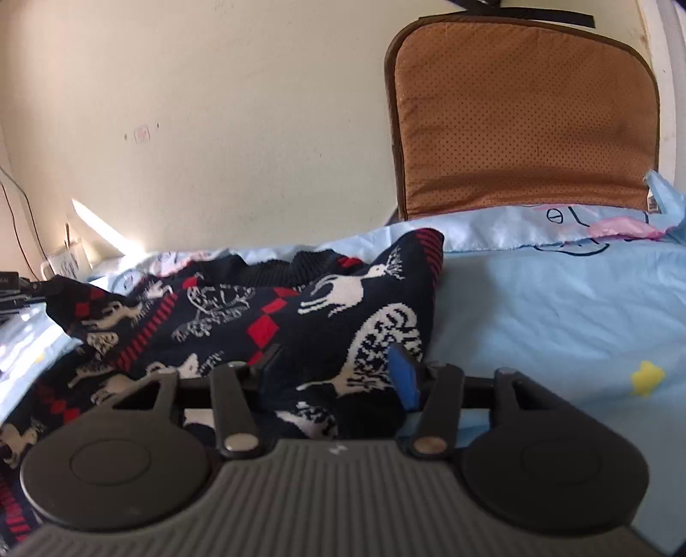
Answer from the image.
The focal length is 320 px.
**Question:** Tell me the distance from the viewpoint to the surface at x=364, y=375. Measure in centimeters. Digits only.
**Answer:** 15.7

**Question:** depth of the blue sheet @ x=558, y=309
Measure in centimeters. Digits only.
**Answer:** 19.0

**Question:** how far away is the surface at x=130, y=150 from the camera in this shot
Measure in centimeters. Digits only.
**Answer:** 42.7

